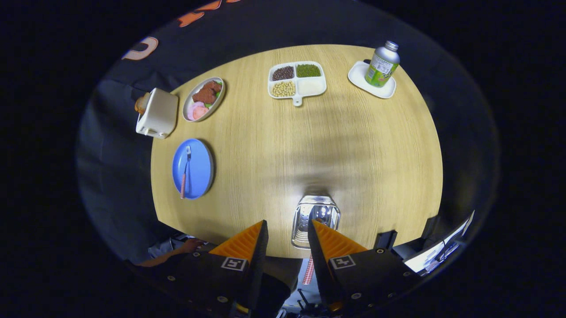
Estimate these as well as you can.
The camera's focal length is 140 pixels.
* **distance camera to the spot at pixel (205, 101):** 0.397 m.
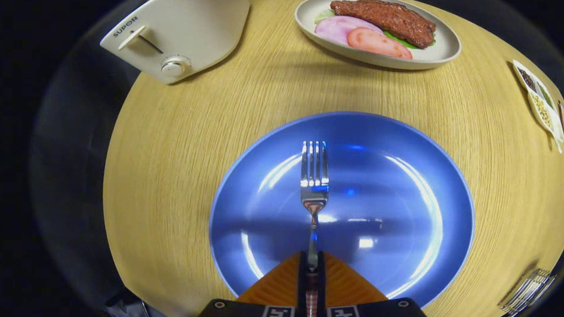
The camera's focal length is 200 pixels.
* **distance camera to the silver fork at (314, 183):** 0.141 m.
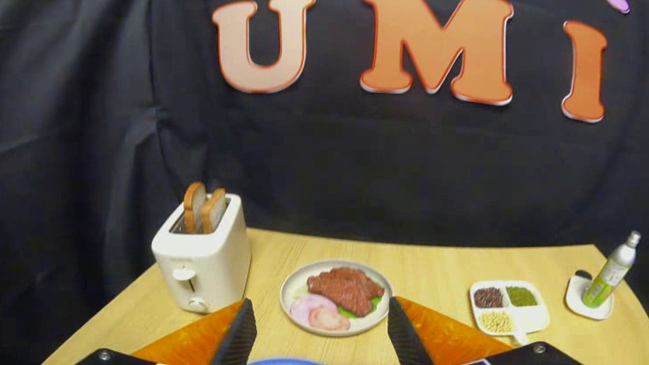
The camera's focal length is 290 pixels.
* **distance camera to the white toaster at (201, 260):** 0.391 m.
